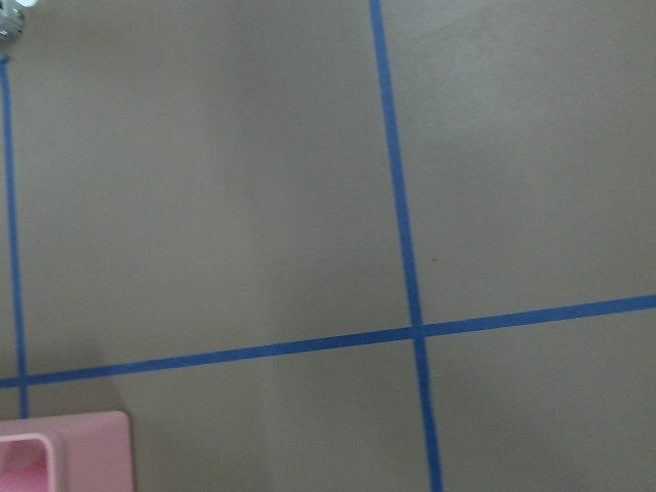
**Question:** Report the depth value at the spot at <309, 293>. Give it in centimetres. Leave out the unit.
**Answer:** 39.5

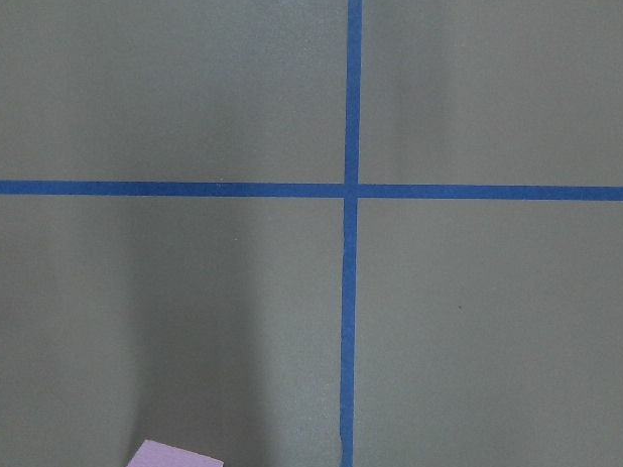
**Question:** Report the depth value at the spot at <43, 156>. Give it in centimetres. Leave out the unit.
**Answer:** 33.6

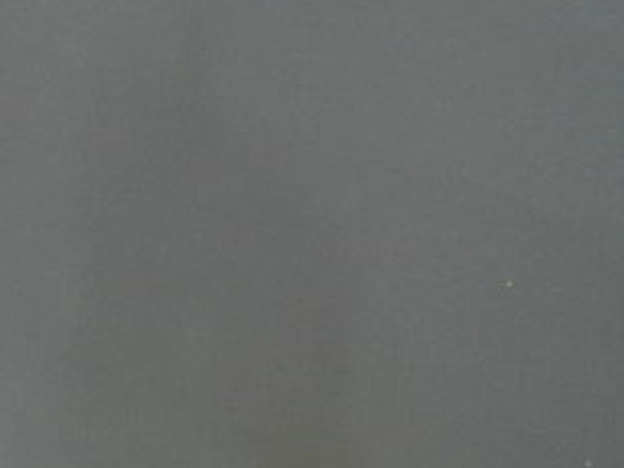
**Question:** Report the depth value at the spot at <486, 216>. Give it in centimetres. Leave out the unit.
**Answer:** 20.5

